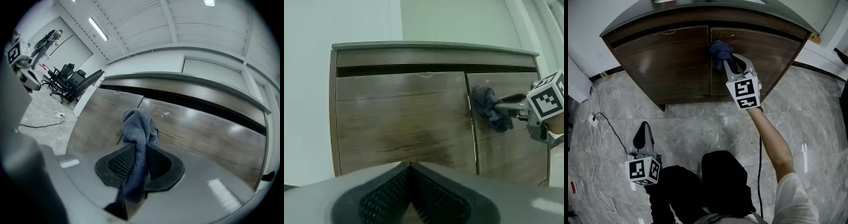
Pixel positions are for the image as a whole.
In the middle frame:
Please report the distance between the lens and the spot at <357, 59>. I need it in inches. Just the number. 12.2
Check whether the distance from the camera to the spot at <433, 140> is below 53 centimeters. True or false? True
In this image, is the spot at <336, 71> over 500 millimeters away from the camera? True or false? False
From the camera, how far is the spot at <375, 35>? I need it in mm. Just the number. 849
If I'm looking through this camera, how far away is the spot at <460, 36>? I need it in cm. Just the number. 127.6
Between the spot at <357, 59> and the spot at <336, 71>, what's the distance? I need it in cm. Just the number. 6.3
